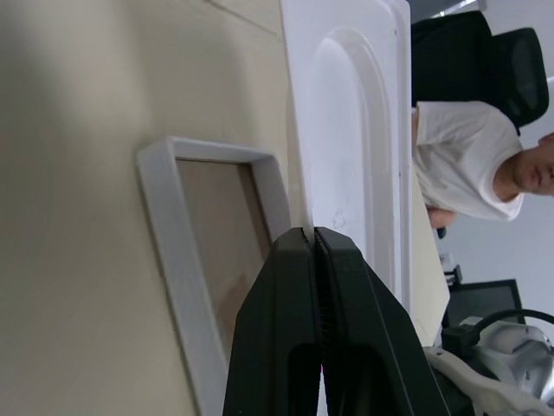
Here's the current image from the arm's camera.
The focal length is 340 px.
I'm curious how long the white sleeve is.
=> about 19.7 cm
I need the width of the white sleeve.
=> about 10.8 cm
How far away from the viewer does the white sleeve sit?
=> about 99.7 cm
